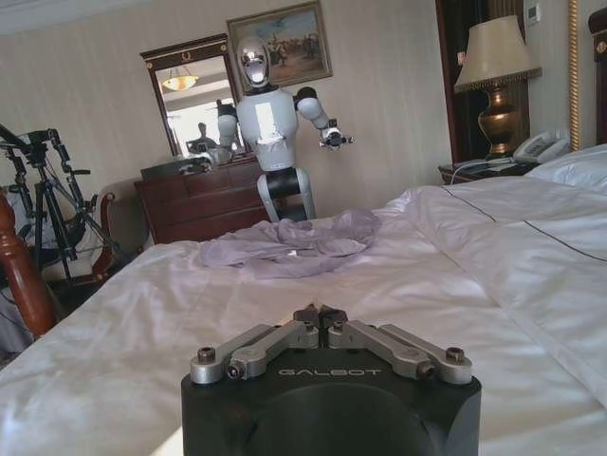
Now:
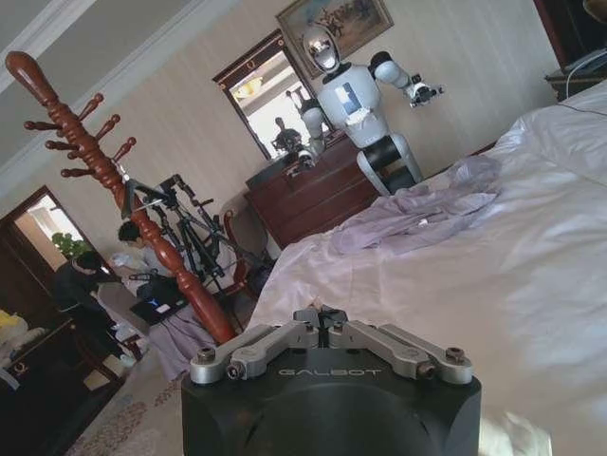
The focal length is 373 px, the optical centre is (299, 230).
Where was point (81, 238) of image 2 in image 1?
out of view
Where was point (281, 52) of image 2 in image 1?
[221, 58]
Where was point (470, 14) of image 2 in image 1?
[397, 94]
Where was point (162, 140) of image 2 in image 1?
[61, 94]
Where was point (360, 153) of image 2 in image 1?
[263, 176]
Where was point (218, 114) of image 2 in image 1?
[135, 91]
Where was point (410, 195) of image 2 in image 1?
[292, 226]
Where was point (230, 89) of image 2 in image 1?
[157, 72]
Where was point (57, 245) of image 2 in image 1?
out of view
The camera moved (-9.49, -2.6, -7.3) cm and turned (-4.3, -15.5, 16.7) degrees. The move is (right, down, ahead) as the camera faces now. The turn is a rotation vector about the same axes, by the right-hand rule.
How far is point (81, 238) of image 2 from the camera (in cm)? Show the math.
Match in image 1: out of view, so can't triangulate
Estimated depth ≈ 437.7 cm
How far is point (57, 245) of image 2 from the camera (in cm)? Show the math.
Match in image 1: out of view, so can't triangulate
Estimated depth ≈ 458.4 cm
